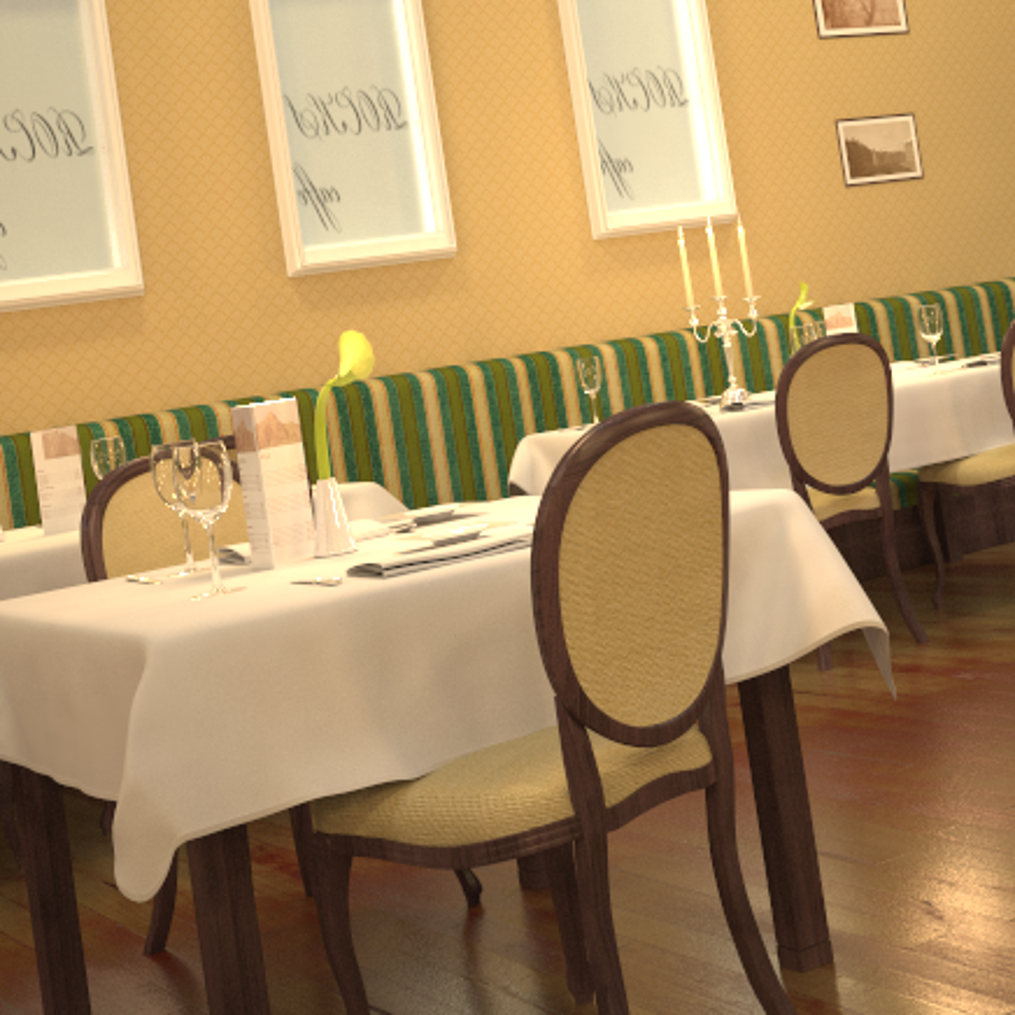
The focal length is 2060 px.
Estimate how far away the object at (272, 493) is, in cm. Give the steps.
Opposite edges: (261, 402), (286, 564)
Real size ≈ 28.0 cm
Apparent size = √((286 - 261)² + (564 - 402)²) = 164 px
Depth = focal length × real size / apparent size = 2060 × 28.0 / 164 = 351.7 cm
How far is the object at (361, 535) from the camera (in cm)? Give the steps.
Opposite edges: (218, 556), (390, 535)
Real size ≈ 31.3 cm
Apparent size = √((390 - 218)² + (556 - 535)²) = 173 px
Depth = focal length × real size / apparent size = 2060 × 31.3 / 173 = 372.7 cm
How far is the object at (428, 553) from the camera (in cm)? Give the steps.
Opposite edges: (347, 573), (532, 532)
Real size ≈ 28.9 cm
Apparent size = √((532 - 347)² + (573 - 532)²) = 189 px
Depth = focal length × real size / apparent size = 2060 × 28.9 / 189 = 315.0 cm
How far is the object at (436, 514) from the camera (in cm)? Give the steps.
Opposite edges: (400, 522), (482, 504)
Real size ≈ 15.8 cm
Apparent size = √((482 - 400)² + (522 - 504)²) = 84 px
Depth = focal length × real size / apparent size = 2060 × 15.8 / 84 = 387.5 cm
